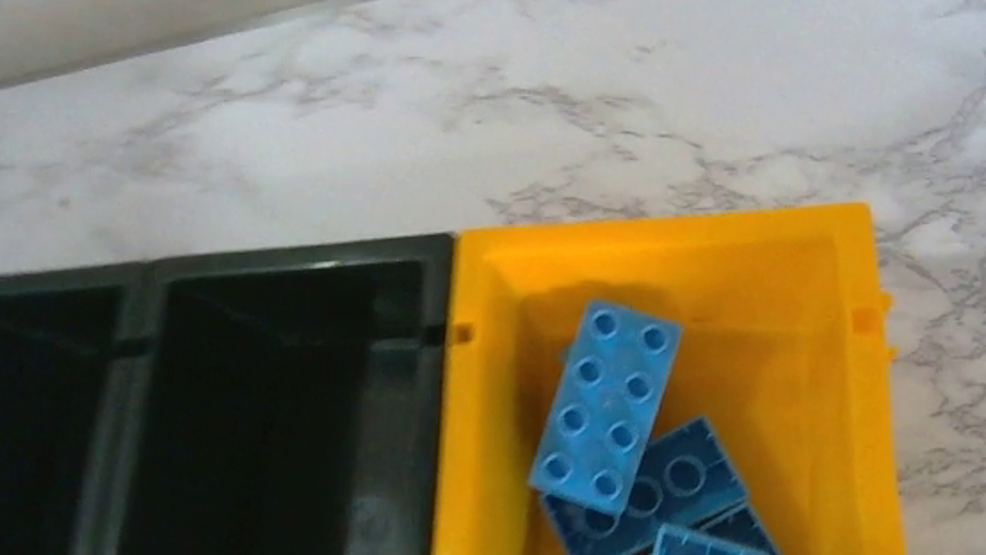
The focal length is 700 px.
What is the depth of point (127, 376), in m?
0.245
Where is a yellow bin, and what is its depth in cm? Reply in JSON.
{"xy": [839, 244], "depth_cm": 18.9}
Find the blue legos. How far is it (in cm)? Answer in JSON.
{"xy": [607, 404], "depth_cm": 22.0}
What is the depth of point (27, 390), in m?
0.324
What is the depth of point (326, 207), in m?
0.340
